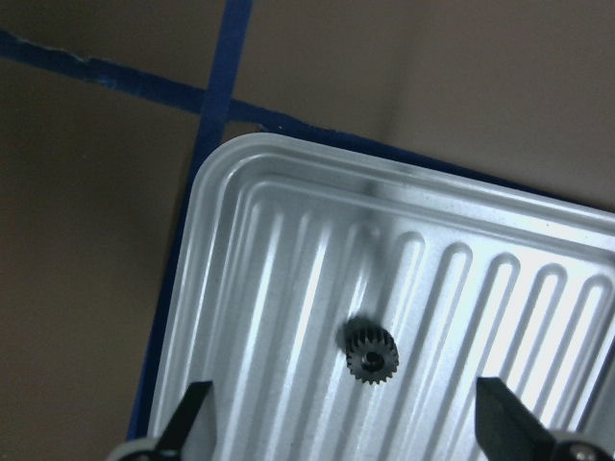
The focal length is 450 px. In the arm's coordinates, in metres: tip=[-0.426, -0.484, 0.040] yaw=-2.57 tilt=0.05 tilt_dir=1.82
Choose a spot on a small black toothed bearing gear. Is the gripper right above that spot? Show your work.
Small black toothed bearing gear: at (372, 357)
Where the gripper would land: (338, 351)
Offset right in the image ≈ 0.014 m
Offset up in the image ≈ 0.001 m
Image right, in the arm's axes = (cos(yaw), sin(yaw)) = (cos(-2.57), sin(-2.57)) = (-0.841, -0.541)
Image up, in the arm's axes = (-sin(yaw), cos(yaw)) = (0.541, -0.841)
Move = offset right × image right + offset up × image up = 0.014 × (-0.841, -0.541) + 0.001 × (0.541, -0.841) = (-0.011, -0.008) m
Goal = tip + move = (-0.426, -0.484) + (-0.011, -0.008) = (-0.437, -0.492) m
Length of the move = √((-0.011)² + (-0.008)²) = 0.014 m
Lined up (within 0.02 m)? 0.014 < 0.02, so yes
